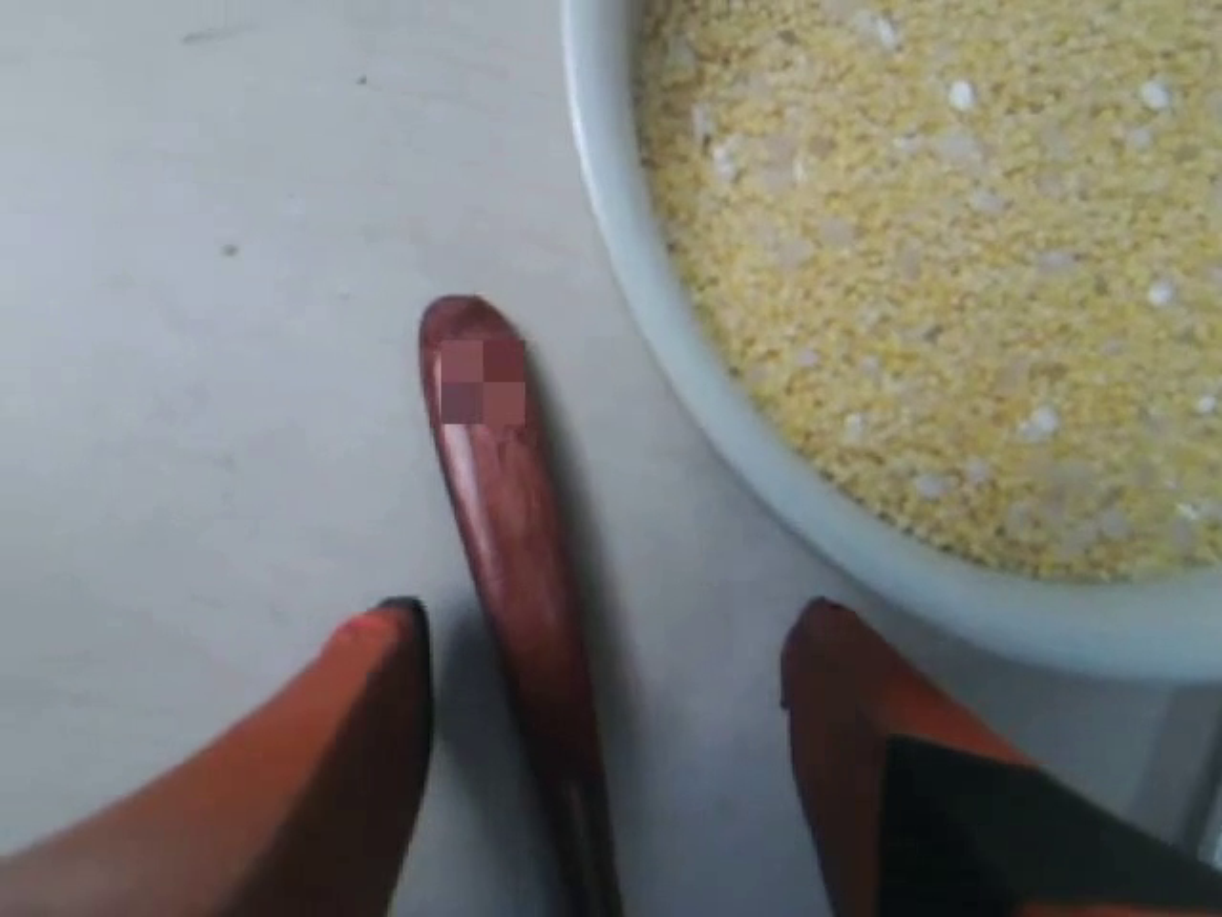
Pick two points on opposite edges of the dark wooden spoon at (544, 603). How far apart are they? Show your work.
Physical size ≈ 1.2 cm
Edge pixels: (488, 616), (576, 596)
Size in the image = √((576 - 488)² + (616 - 596)²) = 90 px
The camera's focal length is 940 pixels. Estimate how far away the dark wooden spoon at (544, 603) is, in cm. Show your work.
Distance from the camera = focal length · physical size / size in the image = 940 · 1.2 / 90 = 12.5 cm
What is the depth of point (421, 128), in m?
0.129
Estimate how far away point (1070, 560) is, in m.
0.099
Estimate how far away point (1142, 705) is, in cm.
15.2
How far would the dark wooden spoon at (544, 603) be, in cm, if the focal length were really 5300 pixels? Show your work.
Distance from the camera = focal length · physical size / size in the image = 5300 · 1.2 / 90 = 70.7 cm
